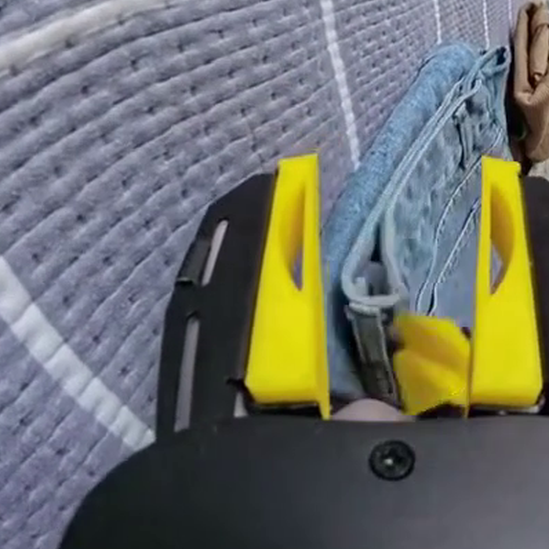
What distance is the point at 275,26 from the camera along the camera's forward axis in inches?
12.57

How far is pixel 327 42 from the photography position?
0.383 metres

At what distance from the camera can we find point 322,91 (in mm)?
396

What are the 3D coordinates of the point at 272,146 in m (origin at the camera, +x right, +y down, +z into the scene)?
(-0.005, -0.122, 0.367)

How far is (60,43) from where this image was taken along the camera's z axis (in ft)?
0.676

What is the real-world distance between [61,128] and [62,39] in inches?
2.21

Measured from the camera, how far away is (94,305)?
0.921ft

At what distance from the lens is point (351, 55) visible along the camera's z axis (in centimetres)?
42.3

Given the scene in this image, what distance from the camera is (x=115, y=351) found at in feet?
0.987

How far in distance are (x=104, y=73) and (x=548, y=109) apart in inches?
58.27

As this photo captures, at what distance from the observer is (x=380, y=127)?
0.513m

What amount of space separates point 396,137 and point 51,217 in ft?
1.353

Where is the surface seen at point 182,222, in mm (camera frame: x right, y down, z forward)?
(-76, -39, 321)

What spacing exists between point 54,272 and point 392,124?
42.5 centimetres

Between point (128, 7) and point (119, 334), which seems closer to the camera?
point (128, 7)

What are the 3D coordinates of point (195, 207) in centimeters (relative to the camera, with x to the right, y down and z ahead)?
(-6.7, -5.3, 32.6)

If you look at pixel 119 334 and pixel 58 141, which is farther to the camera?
pixel 119 334

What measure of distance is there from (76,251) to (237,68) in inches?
7.80

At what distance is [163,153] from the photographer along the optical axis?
290 mm

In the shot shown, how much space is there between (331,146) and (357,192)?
0.063m
